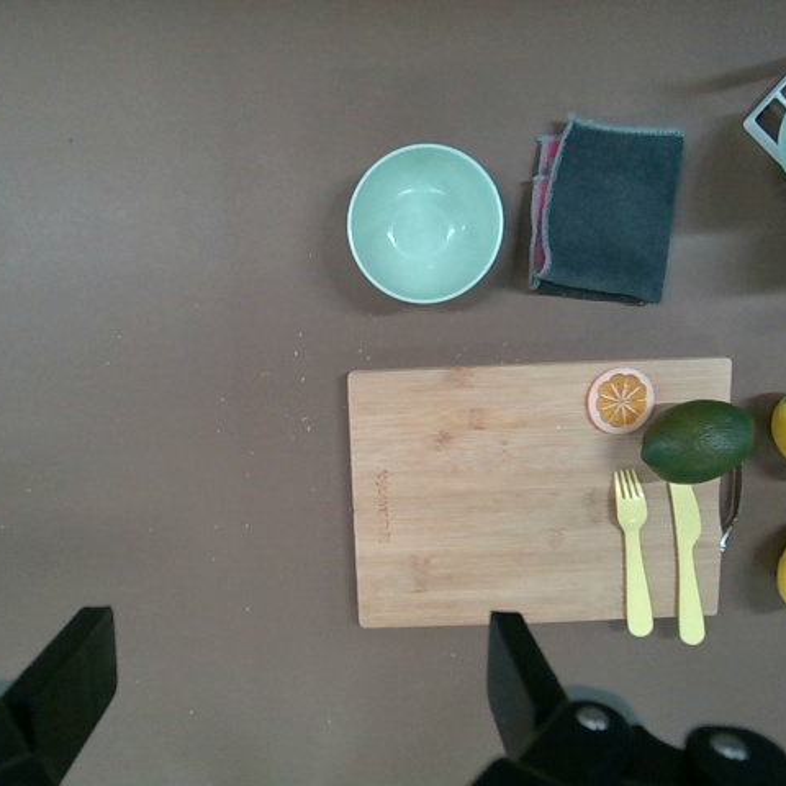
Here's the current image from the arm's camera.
### Depth to the cutting board, please.
56.2 cm

### Is the green bowl more than 9 cm wide, edge to edge? (yes/no)
yes

### Calculate the distance from the green bowl at pixel [423, 225] to the cutting board at pixel [485, 500].
24.4 cm

